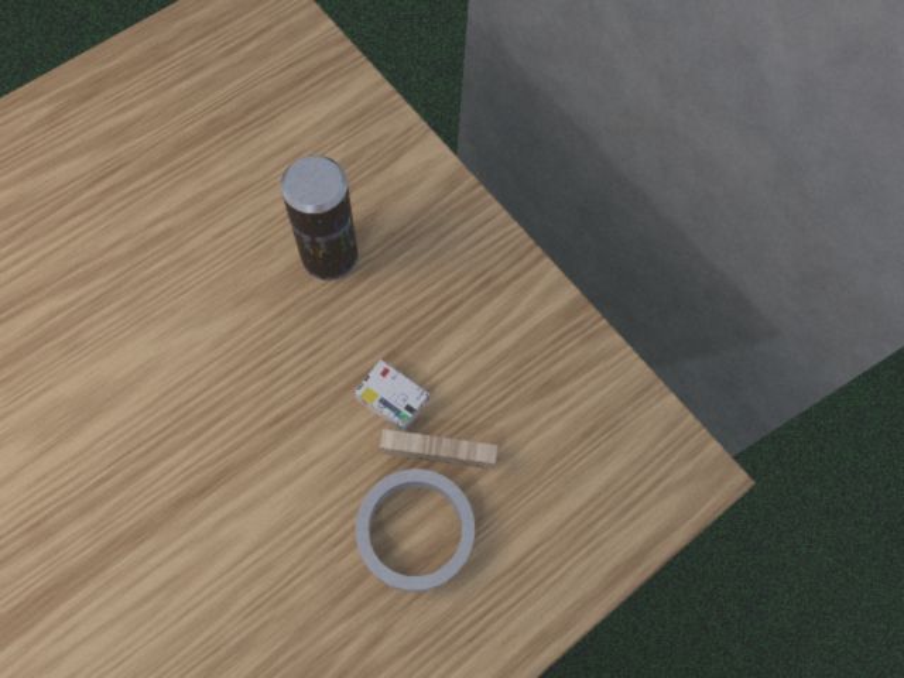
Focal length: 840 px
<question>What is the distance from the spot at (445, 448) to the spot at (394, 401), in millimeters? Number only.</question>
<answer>60</answer>
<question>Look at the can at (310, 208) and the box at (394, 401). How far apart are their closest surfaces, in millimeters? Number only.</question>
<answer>93</answer>
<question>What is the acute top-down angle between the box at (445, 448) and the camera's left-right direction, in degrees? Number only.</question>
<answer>8</answer>
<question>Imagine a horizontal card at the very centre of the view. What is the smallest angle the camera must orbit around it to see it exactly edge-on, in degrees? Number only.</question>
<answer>69</answer>
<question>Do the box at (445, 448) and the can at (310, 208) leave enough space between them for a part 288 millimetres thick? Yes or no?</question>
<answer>no</answer>
